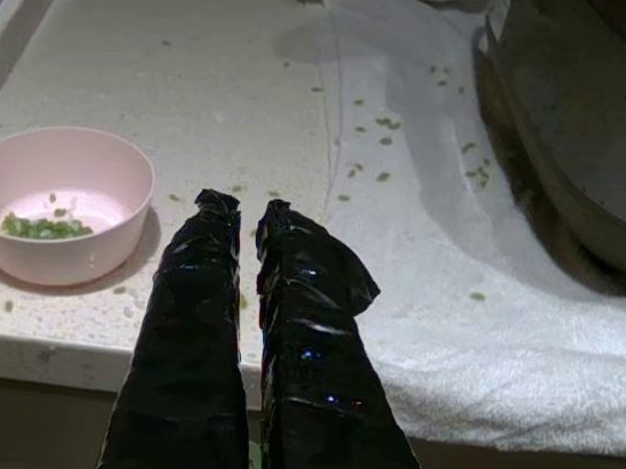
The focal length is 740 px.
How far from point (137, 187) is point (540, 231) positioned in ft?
0.88

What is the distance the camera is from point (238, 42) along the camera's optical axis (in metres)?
0.71

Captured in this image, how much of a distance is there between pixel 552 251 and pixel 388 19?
0.33 metres

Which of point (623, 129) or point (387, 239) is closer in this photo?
point (623, 129)

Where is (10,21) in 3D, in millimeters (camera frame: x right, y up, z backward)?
(-254, 181, -605)

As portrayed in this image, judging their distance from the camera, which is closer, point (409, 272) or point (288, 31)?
point (409, 272)

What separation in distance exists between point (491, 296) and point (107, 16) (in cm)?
46.4

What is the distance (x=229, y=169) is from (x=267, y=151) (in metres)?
0.04

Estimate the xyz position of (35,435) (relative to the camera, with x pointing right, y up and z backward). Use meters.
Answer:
(-0.190, -0.138, -0.480)

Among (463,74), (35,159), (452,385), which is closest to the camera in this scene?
(452,385)

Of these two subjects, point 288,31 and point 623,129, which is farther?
point 288,31

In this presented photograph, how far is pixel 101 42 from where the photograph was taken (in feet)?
2.21

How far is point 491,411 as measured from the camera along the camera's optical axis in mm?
415

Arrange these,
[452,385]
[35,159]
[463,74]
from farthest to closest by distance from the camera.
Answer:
[463,74] > [35,159] > [452,385]

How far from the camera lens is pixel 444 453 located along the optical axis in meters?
0.49

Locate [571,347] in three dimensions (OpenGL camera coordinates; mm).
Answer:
(142, -65, -450)

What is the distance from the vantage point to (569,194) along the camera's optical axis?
18.78 inches

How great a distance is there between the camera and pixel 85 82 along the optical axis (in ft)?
2.02

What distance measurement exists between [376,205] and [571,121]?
12.8cm

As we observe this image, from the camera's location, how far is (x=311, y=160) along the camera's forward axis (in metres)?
0.57

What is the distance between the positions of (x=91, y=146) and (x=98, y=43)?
0.744 feet

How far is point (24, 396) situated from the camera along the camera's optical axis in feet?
1.47

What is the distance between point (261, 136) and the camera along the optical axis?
0.59 m
